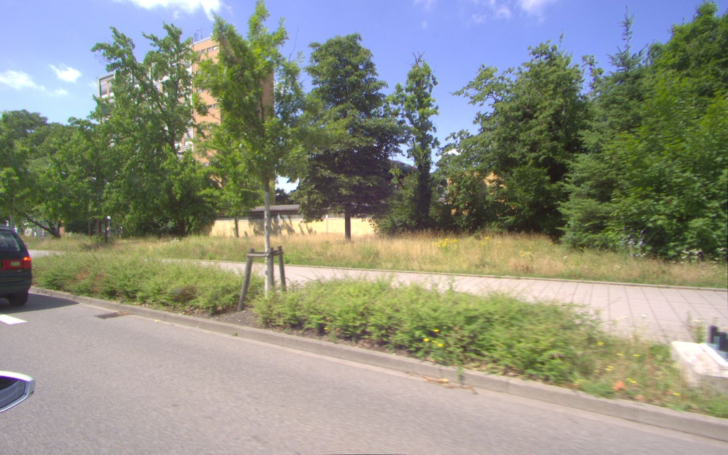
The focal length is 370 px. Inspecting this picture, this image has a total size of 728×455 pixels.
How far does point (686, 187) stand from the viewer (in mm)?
9977

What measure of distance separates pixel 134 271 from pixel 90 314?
127cm

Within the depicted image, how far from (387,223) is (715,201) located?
747 inches

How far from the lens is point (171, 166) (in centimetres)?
2384

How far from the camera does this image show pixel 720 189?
9.75 m

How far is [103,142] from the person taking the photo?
81.9 ft

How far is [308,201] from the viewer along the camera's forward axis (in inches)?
787

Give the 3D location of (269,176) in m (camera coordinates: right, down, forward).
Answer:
(-1.67, -0.98, 6.54)

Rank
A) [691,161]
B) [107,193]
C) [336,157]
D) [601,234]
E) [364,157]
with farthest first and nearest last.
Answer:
1. [107,193]
2. [336,157]
3. [364,157]
4. [601,234]
5. [691,161]

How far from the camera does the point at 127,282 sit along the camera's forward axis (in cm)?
806

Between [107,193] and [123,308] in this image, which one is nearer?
[123,308]

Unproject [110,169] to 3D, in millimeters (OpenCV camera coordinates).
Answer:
(-16662, -4102, 24399)

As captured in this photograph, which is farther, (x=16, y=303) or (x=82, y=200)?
(x=82, y=200)

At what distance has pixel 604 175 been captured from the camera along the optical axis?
12266mm

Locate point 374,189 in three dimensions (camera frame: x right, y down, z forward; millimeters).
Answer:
(481, -2178, 18552)

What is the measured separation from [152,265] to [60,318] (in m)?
1.98

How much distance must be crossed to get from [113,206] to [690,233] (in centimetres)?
3049

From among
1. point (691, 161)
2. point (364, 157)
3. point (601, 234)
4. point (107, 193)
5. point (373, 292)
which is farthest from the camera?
point (107, 193)

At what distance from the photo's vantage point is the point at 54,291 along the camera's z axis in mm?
9706

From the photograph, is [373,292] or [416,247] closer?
[373,292]

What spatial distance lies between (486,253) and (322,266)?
574 cm

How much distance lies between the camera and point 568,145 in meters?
19.0

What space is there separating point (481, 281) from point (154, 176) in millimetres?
24569
